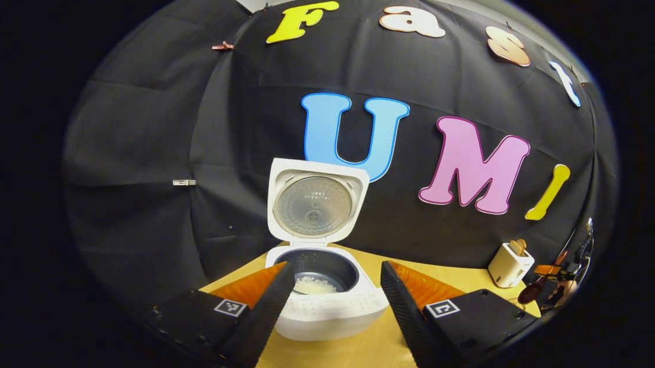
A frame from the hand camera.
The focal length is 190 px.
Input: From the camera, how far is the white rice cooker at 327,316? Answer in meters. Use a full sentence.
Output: The camera sees the white rice cooker at 327,316 at a depth of 0.229 m.
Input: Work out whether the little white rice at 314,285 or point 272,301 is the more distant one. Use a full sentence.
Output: When the little white rice at 314,285 and point 272,301 are compared by camera distance, the farther is the little white rice at 314,285.
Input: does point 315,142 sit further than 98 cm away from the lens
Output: no
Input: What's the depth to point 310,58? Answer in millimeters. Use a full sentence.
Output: In camera coordinates, point 310,58 has a depth of 490 mm.
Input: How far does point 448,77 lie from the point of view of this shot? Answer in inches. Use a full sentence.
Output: The estimated depth of point 448,77 from the camera is 14.9 in.
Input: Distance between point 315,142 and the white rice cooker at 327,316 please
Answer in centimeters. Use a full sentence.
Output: The distance separating point 315,142 and the white rice cooker at 327,316 is roughly 52.6 cm.
